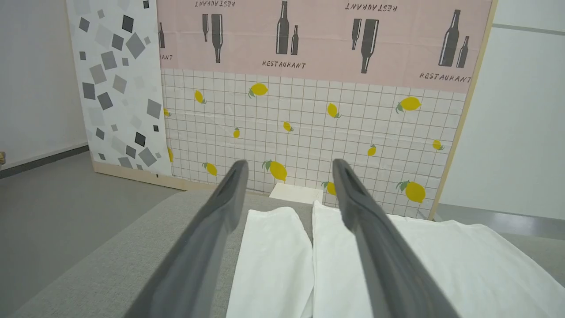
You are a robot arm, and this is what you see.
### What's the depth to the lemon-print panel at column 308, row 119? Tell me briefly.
It's about 0.926 meters away.

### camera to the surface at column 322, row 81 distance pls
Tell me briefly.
0.870 meters, roughly.

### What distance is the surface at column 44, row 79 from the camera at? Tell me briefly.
The camera is 1.289 meters from the surface at column 44, row 79.

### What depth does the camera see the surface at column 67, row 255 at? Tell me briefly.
About 0.742 meters from the camera.

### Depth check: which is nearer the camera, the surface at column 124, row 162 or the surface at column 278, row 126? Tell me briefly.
the surface at column 278, row 126

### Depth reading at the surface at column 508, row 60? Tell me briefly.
The depth is 0.857 meters.

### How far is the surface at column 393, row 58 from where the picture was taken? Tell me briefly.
That's 0.794 meters.

